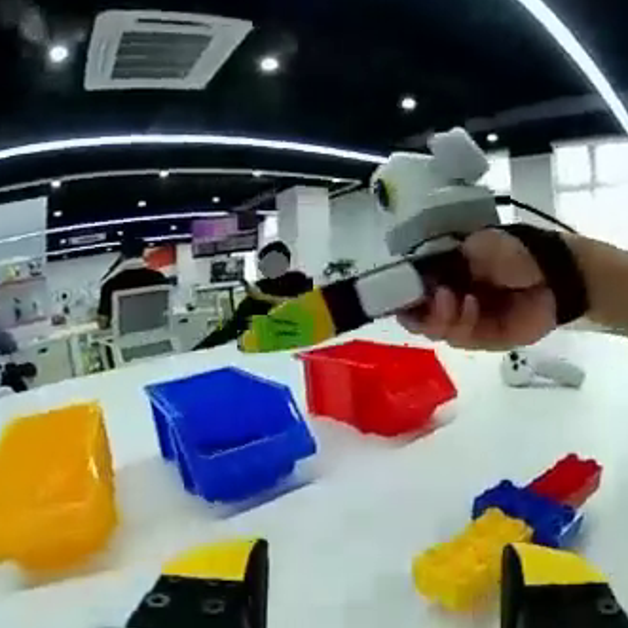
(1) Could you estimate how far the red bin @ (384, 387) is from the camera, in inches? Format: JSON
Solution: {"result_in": 16.6}
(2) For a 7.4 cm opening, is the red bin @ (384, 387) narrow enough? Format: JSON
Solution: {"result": false}
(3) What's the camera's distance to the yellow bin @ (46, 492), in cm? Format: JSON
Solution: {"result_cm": 28.4}
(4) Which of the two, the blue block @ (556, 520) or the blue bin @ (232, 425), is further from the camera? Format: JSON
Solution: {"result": "blue bin"}
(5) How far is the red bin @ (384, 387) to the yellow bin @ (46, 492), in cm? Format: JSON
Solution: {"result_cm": 37.7}
